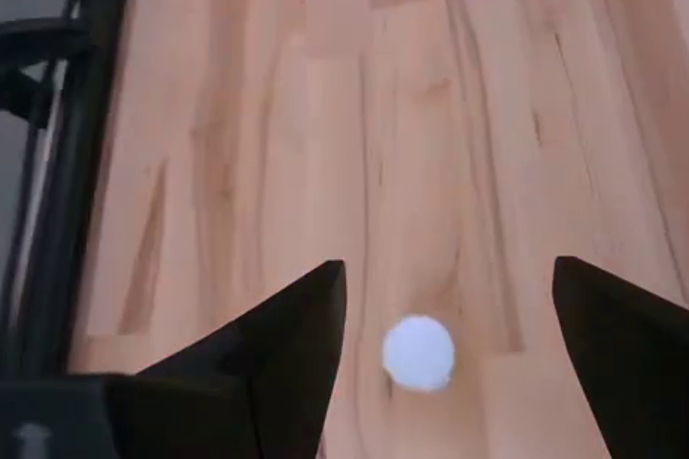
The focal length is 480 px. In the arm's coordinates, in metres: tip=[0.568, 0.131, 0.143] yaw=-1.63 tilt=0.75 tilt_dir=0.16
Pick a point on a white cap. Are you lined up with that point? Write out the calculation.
White cap: at (419, 346)
Spot straight below the gripper: (480, 337)
Error right in the picture ≈ -0.021 m
Error up in the picture ≈ -0.008 m
Picture right, in the arm's axes = (cos(yaw), sin(yaw)) = (cos(-1.63), sin(-1.63)) = (-0.059, -0.998)
Picture up, in the arm's axes = (-sin(yaw), cos(yaw)) = (0.998, -0.059)
Move = error right × picture right + error up × picture up = -0.021 × (-0.059, -0.998) + (-0.008) × (0.998, -0.059) = (-0.007, 0.021) m
New position = tip + move = (0.568, 0.131) + (-0.007, 0.021) = (0.561, 0.152) m
Distance to move = √((-0.007)² + 0.021²) = 0.022 m
Lined up (within 0.02 m)? 0.022 ≥ 0.02, so no
